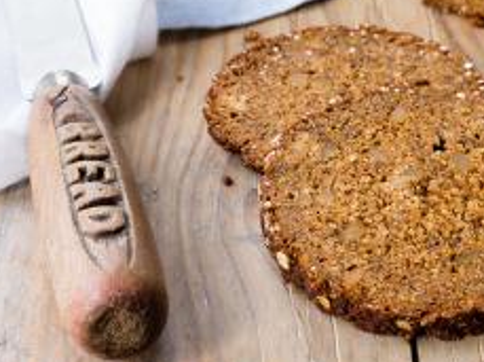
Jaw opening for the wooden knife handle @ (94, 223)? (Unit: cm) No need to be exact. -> To fit around the wooden knife handle @ (94, 223), the fingers should spread 3 centimetres.
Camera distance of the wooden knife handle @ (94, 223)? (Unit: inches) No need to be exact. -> The z-distance from the camera to the wooden knife handle @ (94, 223) is 26 inches.
